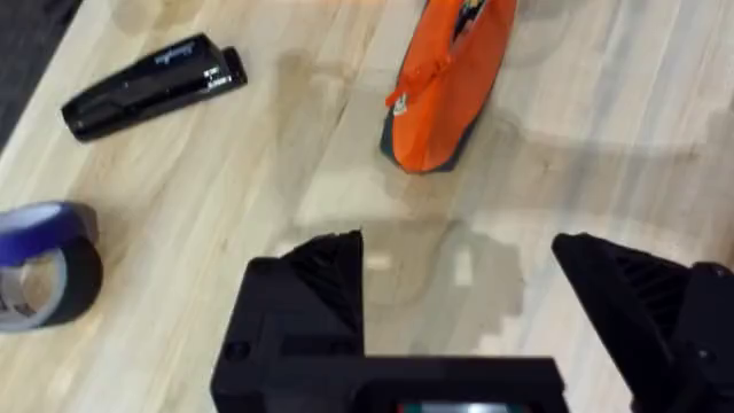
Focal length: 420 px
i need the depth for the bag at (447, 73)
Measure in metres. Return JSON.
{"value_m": 0.323}

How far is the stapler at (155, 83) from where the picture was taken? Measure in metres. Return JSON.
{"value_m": 0.390}

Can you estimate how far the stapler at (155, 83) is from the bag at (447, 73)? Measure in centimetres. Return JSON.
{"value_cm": 26.9}

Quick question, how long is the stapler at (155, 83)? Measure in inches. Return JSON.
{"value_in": 6.9}

